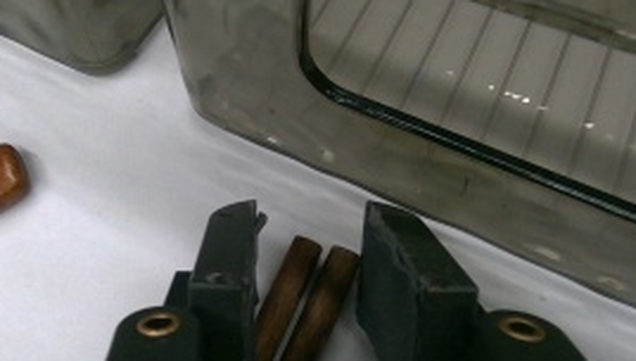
How much distance separates the camera from the brown chopsticks at x=288, y=317 (centimeters)? Answer: About 10.4 centimetres
Which is the far one, pixel x=395, y=233 or pixel x=17, y=252? Answer: Pixel x=17, y=252
camera to pixel x=314, y=321 distance pls
(in centimeters) Answer: About 10.3 centimetres
Pixel x=240, y=302 — depth (centimeters)? Answer: About 6.7 centimetres
Between pixel x=157, y=127 and the brown chopsticks at x=288, y=317, what's the distance (centimeters)? Answer: About 5.7 centimetres
From the camera, how far is pixel x=157, y=127 (centimeters)? Answer: About 12.5 centimetres
